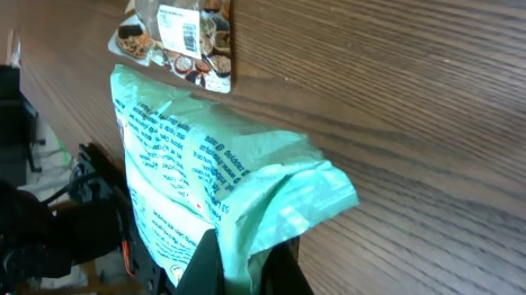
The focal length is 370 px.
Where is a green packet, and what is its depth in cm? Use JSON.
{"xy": [232, 175], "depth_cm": 8.2}
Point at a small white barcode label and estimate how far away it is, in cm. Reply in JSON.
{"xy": [177, 20], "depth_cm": 30.3}
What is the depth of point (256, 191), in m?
0.076
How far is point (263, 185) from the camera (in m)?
0.076
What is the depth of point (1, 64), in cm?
79.1
